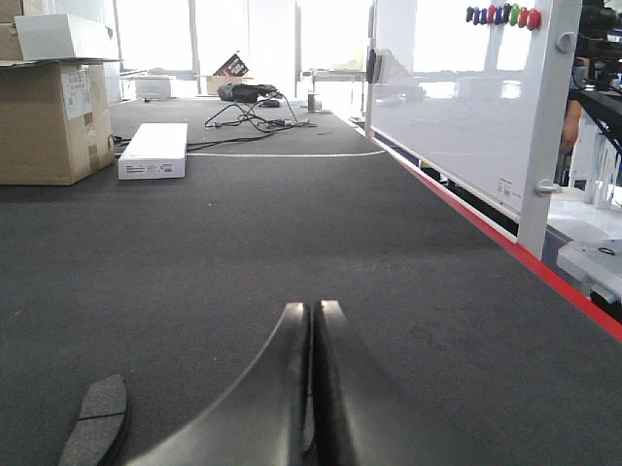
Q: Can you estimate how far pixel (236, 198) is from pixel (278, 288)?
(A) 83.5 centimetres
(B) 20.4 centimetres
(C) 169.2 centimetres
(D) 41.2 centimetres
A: D
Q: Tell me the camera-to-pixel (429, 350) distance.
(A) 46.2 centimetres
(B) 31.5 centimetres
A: A
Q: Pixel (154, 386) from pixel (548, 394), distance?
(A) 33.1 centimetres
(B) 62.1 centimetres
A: A
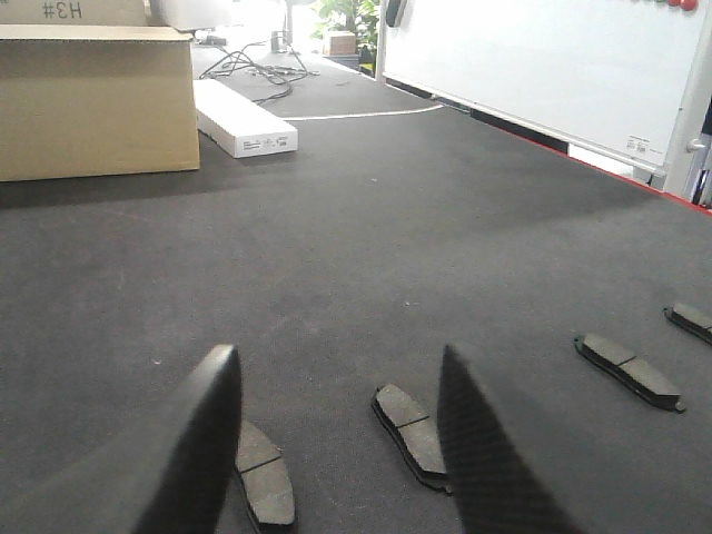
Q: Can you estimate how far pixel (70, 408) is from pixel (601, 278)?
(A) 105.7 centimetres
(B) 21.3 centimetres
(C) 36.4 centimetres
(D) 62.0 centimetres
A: D
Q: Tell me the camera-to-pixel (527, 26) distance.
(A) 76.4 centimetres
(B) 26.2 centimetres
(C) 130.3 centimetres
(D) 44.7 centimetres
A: C
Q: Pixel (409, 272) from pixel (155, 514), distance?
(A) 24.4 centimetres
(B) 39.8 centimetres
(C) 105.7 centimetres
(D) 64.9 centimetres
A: D
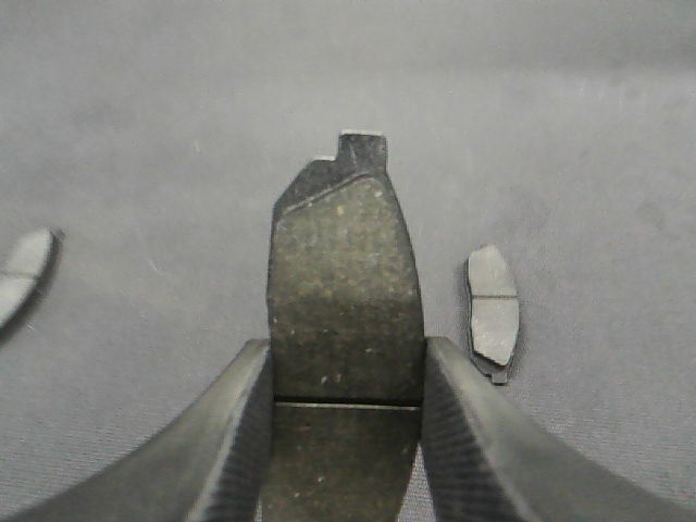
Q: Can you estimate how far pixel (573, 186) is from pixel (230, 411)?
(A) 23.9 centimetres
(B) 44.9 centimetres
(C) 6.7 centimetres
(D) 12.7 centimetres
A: B
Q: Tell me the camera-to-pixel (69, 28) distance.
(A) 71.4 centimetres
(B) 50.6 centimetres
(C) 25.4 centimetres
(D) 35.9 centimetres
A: A
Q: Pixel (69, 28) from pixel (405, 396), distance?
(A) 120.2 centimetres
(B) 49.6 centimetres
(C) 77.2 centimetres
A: C
